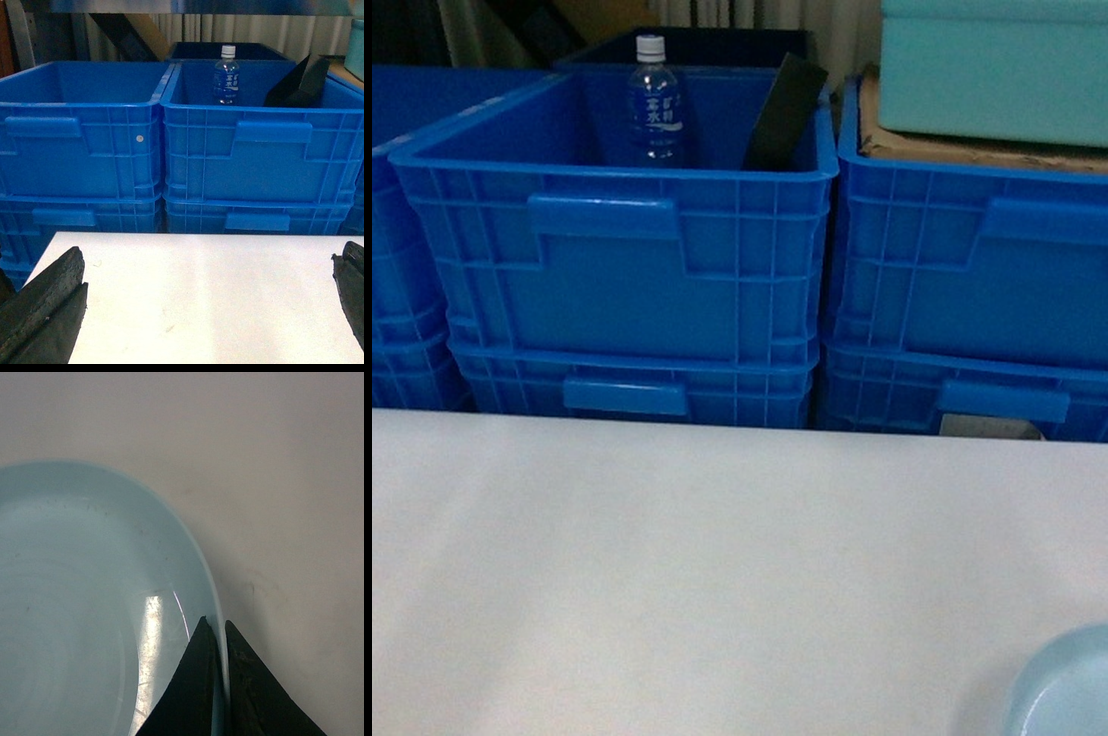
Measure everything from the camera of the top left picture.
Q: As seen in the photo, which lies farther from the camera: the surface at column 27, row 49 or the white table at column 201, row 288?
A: The surface at column 27, row 49
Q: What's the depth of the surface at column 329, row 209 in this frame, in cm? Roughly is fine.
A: 50 cm
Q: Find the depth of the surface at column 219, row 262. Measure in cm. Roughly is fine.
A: 45 cm
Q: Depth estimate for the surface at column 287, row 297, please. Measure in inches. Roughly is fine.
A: 15 in
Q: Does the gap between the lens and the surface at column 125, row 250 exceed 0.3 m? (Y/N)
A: Y
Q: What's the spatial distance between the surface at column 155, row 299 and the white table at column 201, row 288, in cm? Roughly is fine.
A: 6 cm
